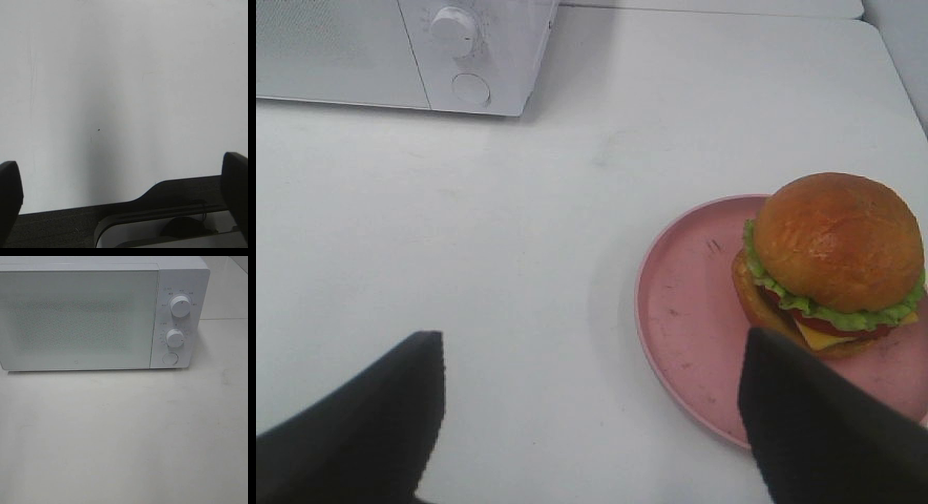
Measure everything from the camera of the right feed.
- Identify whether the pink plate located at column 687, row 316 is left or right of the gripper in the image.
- From what I can see, right.
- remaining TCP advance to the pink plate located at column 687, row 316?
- Still 9.2 inches.
